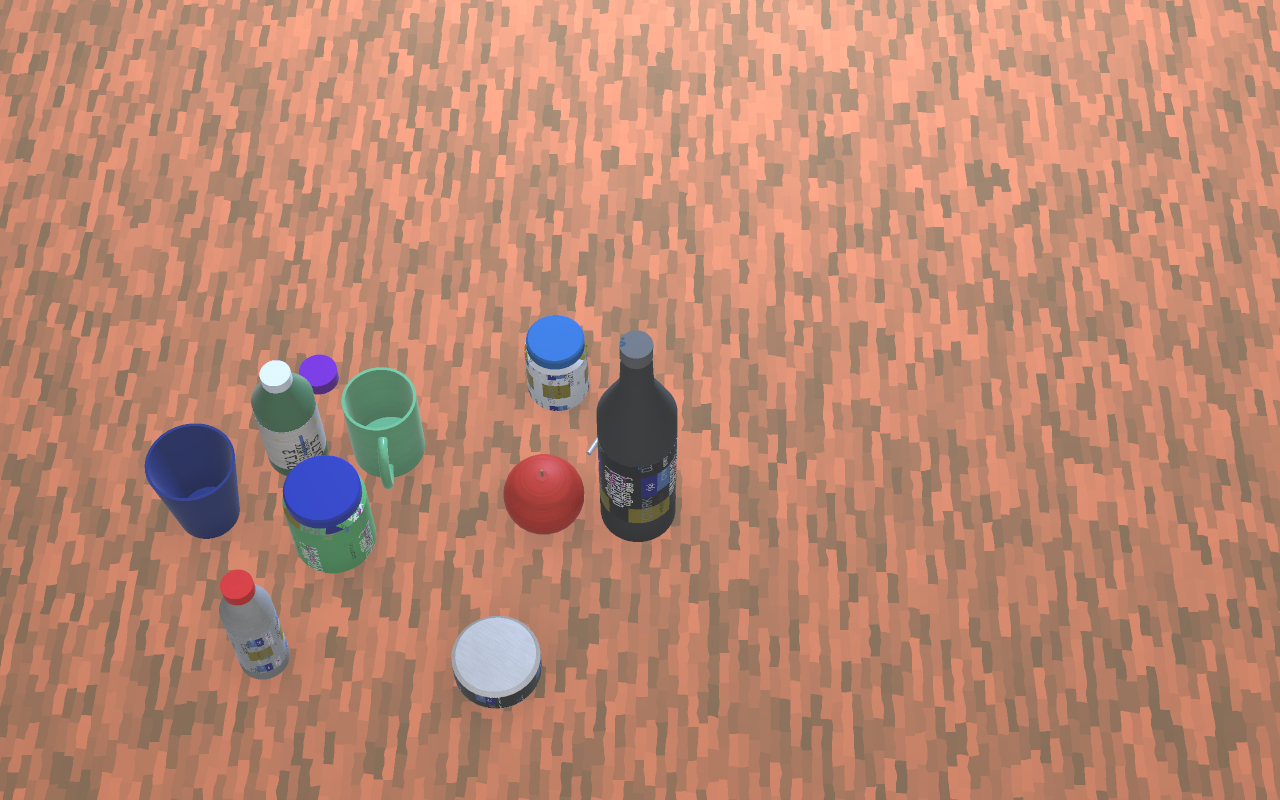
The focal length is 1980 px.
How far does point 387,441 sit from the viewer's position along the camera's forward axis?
1961 millimetres

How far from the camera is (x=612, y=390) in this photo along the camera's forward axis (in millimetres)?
1819

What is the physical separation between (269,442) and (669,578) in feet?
1.383

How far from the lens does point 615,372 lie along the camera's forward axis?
82.42 inches

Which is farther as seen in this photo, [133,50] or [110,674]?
[133,50]

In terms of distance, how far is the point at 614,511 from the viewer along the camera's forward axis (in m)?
1.948

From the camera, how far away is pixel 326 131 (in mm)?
2269

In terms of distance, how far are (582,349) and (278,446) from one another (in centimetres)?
31.9

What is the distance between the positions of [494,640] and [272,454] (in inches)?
12.21

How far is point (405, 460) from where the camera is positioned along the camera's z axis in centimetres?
201.0

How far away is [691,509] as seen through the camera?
78.97 inches

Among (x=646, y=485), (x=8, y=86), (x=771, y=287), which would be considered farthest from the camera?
(x=8, y=86)

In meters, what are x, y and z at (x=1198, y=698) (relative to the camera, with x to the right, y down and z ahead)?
(0.534, 0.285, 1.894)

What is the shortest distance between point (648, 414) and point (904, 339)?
417mm

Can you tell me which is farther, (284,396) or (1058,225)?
(1058,225)

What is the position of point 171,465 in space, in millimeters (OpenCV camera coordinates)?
(-465, 65, 1966)

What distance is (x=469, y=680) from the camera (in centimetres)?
186.9
